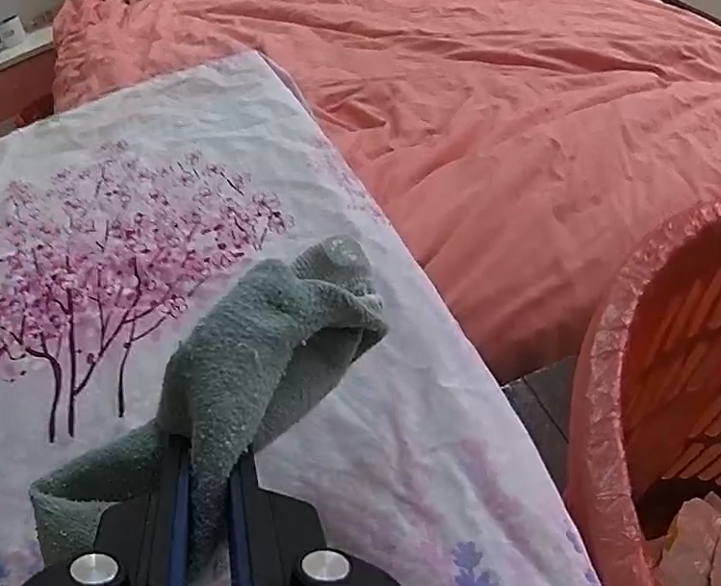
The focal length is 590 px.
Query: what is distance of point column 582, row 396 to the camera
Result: Looks like 0.190 meters.
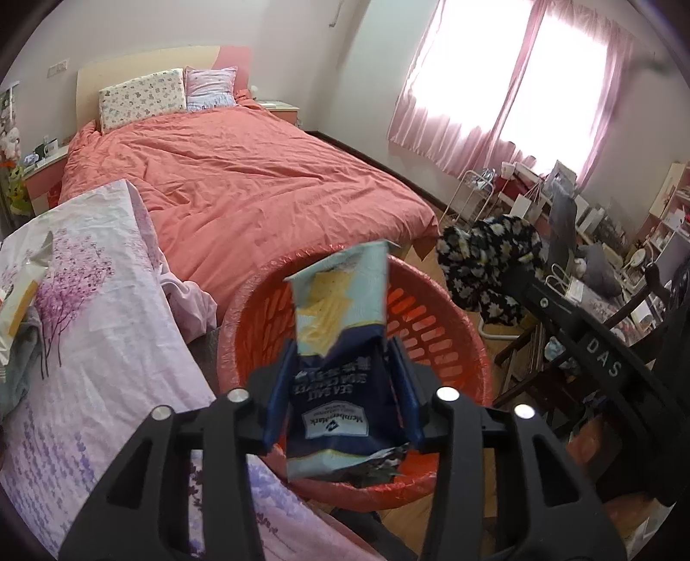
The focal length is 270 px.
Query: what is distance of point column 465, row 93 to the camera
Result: Looks like 1.599 meters.
